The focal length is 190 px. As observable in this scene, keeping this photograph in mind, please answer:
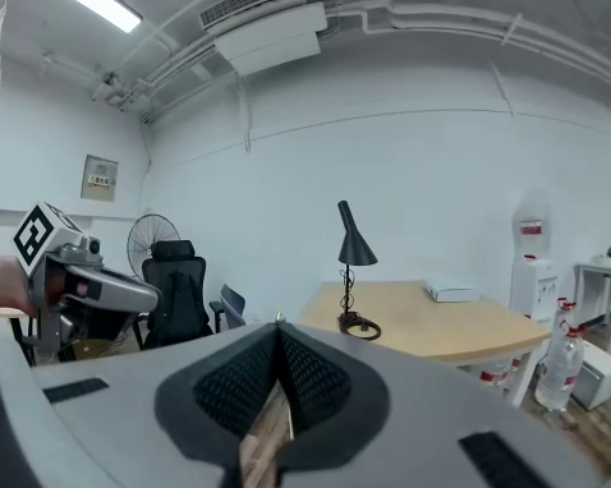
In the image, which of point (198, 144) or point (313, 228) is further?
point (198, 144)

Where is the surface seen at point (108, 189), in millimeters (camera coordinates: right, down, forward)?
(-2477, -663, 1657)

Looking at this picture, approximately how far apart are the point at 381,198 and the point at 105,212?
3.08m

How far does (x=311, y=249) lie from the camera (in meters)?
1.65

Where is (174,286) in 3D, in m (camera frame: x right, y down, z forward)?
(-0.958, 0.331, 1.227)

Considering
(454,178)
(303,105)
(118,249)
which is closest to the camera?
(454,178)

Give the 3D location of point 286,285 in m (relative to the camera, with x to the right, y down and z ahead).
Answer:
(-0.163, 0.375, 1.714)

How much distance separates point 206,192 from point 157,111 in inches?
63.81

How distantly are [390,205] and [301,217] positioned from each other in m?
0.74

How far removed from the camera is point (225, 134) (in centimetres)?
181.4

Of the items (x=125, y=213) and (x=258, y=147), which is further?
(x=125, y=213)

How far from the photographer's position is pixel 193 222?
1960 mm

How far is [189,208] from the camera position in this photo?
1.97 meters

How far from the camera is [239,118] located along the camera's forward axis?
176.1cm

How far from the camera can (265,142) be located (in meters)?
1.71

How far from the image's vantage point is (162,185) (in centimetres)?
208.7

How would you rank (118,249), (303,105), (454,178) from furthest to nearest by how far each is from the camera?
(118,249), (303,105), (454,178)

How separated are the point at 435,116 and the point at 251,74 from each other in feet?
6.61

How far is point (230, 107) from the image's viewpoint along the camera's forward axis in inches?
70.39

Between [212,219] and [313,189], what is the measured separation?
1.11 m

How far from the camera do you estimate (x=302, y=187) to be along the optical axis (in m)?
1.64

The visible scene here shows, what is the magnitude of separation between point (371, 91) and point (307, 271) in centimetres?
174.2

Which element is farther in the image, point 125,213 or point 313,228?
point 125,213
